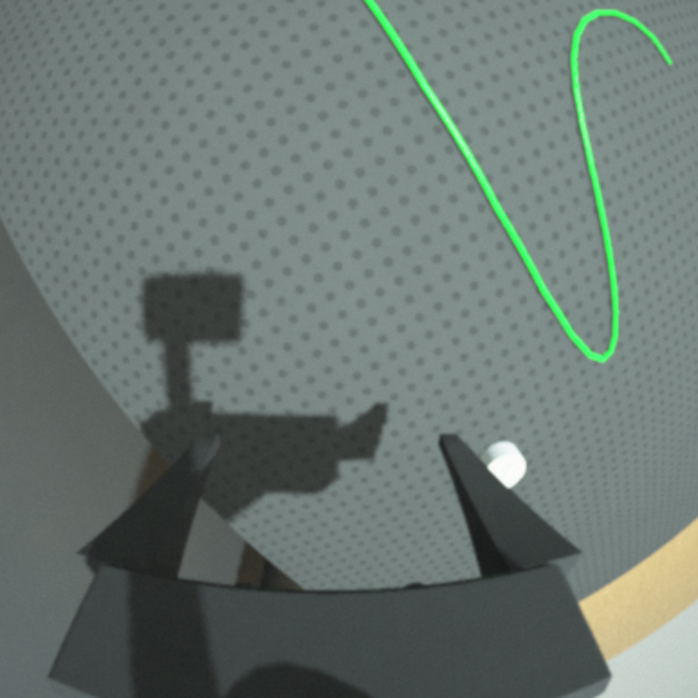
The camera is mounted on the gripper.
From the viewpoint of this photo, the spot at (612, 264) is 6.8 inches away.
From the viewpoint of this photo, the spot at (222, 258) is 6.7 inches away.
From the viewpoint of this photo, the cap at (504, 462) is 8.0 inches away.
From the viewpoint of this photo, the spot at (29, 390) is 12.3 inches away.
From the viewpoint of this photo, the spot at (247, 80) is 5.4 inches away.
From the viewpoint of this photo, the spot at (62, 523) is 10.8 inches away.
